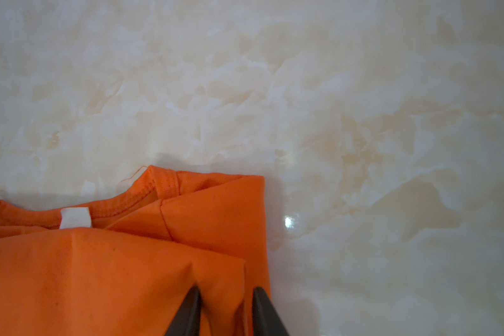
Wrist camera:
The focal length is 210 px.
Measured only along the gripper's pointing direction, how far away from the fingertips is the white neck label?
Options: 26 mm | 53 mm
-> 53 mm
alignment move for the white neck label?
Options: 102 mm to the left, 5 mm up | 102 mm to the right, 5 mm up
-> 102 mm to the left, 5 mm up
